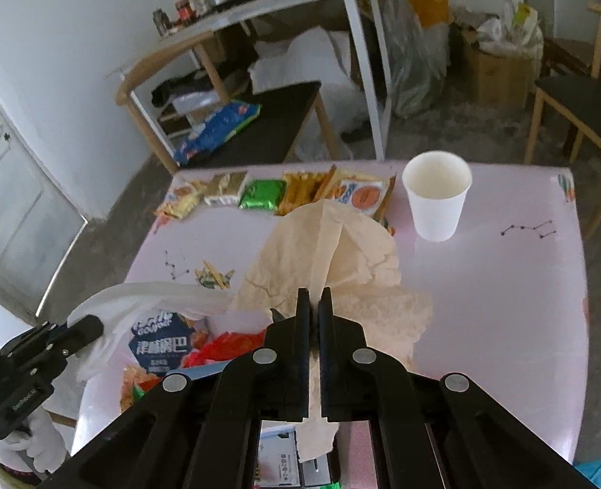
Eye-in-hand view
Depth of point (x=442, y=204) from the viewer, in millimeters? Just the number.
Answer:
256
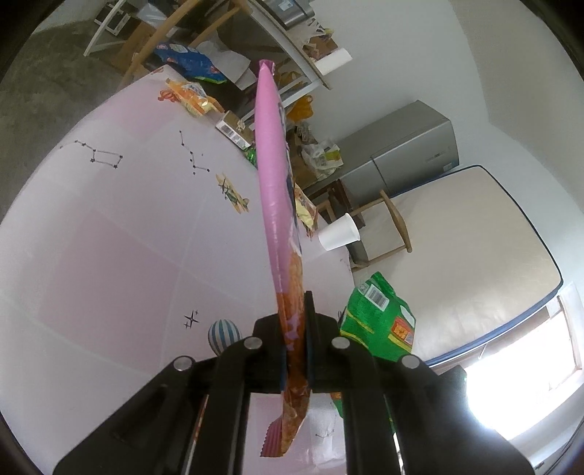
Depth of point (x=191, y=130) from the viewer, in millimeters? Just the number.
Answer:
277
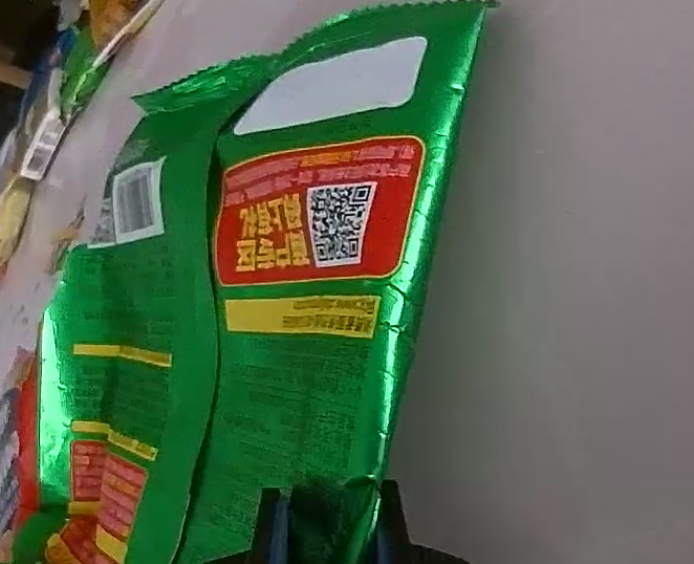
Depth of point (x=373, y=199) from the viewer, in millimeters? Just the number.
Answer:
120
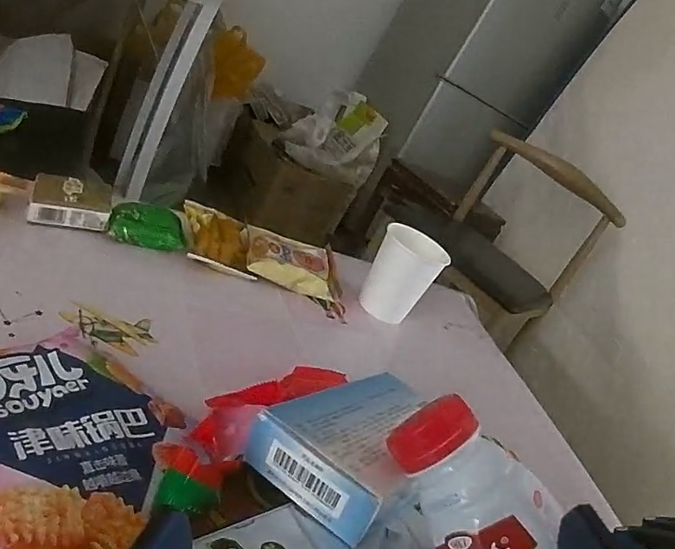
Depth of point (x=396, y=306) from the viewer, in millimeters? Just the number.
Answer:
527
